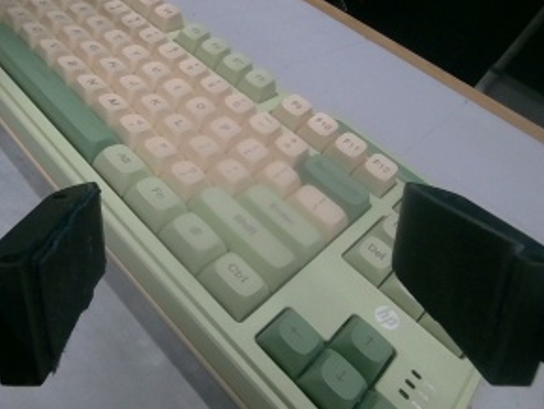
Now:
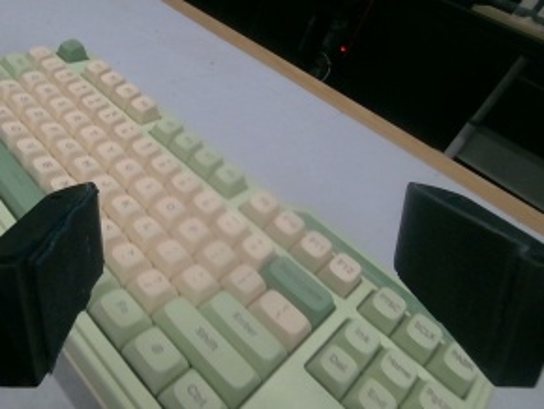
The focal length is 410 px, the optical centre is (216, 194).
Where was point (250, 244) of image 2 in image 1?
[284, 143]
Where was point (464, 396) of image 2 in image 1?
hidden
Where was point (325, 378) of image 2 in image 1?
[363, 265]
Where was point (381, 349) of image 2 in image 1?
hidden
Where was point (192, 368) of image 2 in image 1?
[231, 249]
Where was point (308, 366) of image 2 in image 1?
[346, 255]
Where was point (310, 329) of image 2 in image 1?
[347, 222]
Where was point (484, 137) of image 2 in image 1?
[507, 87]
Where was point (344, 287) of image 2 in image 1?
[380, 186]
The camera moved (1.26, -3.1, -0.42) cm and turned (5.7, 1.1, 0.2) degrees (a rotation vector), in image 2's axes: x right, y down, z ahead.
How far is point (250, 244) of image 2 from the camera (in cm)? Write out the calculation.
Same point in image 1: (284, 143)
Lens distortion: small
Without the rotation = (284, 143) rotated by (-5.7, -1.1, -0.2) degrees = (275, 184)
Disparity in y = 184 - 244 = -60 px
Pixels from centre = 184 - 194 = -10 px
Depth = (focal length * move down - pixels from centre * move ahead) / disparity = (410 * (-3.1) - (-10) * (-0.42)) / (-60) = (-1271 - 4.2) / (-60) = -1275.2 / (-60) = 21.3 cm
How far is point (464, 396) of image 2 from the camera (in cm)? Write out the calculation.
Same point in image 1: hidden, so can't triangulate
Estimated depth ≈ 18.1 cm
